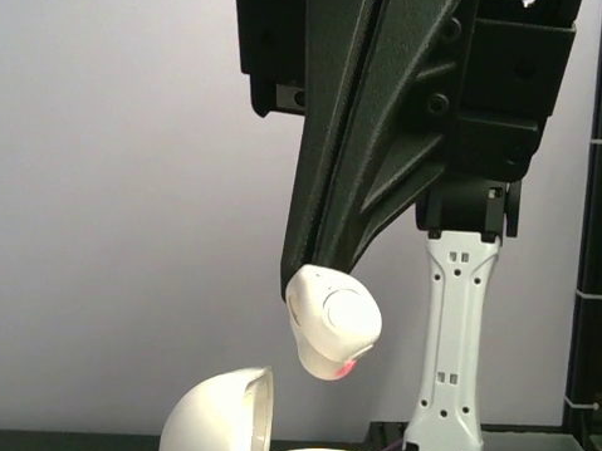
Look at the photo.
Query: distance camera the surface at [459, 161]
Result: Roughly 0.171 m from the viewpoint.
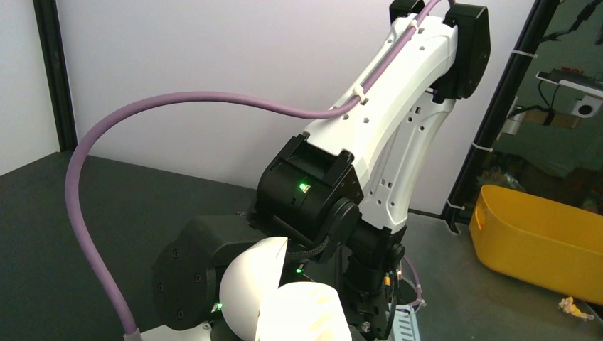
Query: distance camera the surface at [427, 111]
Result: Roughly 0.373 m from the viewpoint.
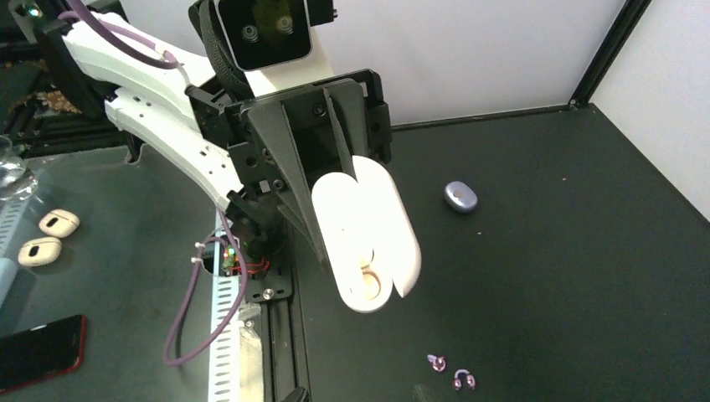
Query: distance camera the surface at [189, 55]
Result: Roughly 0.367 m from the viewpoint.
